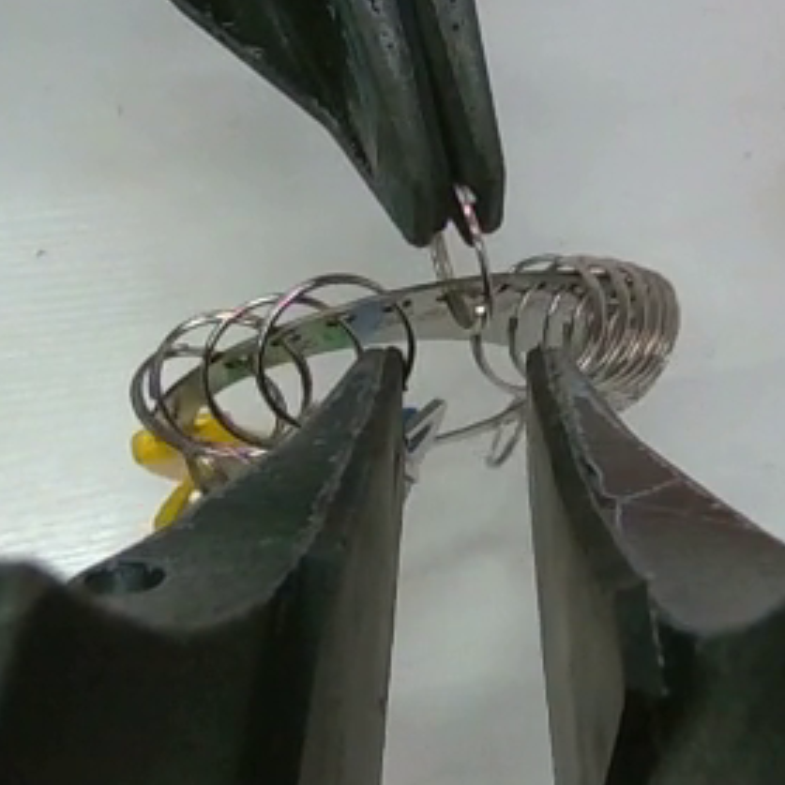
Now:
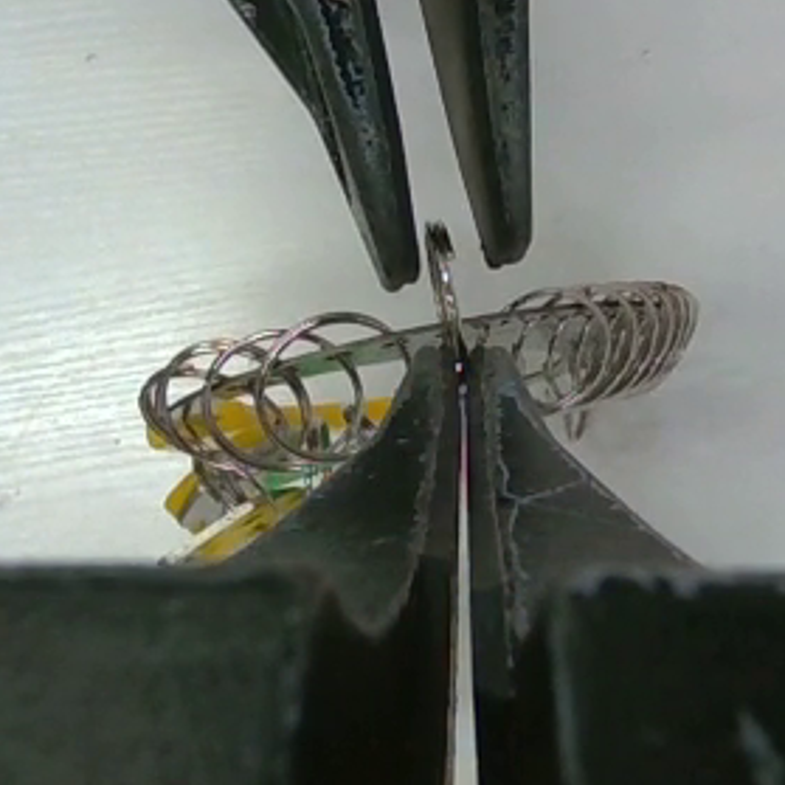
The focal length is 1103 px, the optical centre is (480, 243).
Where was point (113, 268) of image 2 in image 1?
[57, 452]
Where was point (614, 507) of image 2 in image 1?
on the gripper
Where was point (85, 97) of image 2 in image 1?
[35, 290]
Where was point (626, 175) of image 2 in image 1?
hidden
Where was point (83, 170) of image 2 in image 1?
[30, 358]
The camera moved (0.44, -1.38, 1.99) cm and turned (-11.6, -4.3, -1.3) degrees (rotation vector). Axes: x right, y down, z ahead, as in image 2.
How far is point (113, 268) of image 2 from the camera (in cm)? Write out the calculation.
In image 1: (57, 452)
Lens distortion: small
Without the rotation = (57, 452) rotated by (11.6, 4.3, 1.3) degrees = (154, 216)
Parallax in y = 216 - 268 = -52 px
Pixels from centre = 216 - 243 = -27 px
Depth = (focal length · move down - pixels from centre · move ahead) / parallax = (1103 · (-1.38) - (-27) · 1.99) / (-52) = (-1522.14 - (-53.73)) / (-52) = -1468.41 / (-52) = 28.2 cm
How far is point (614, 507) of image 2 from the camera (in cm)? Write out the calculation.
In image 1: it moves with the camera, so can't triangulate
Estimated depth ≈ 9.2 cm
